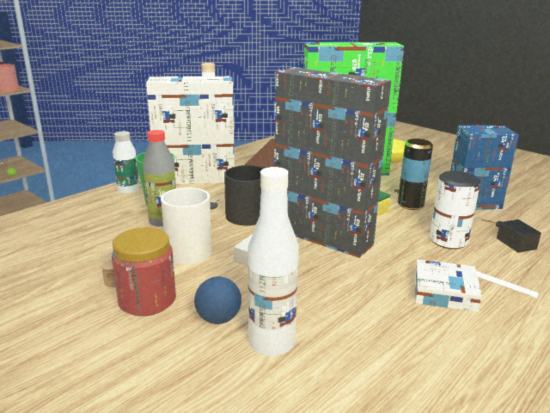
1. Find the depth of the jar seen at 143,271. Tell me briefly.
About 67.1 cm.
2. Depth to point 225,304, please. Tell me briefly.
Looks like 66.1 cm.
3. Tell me the distance from the camera to the bottle seen at 157,175. Tell me briefly.
90.6 cm or so.
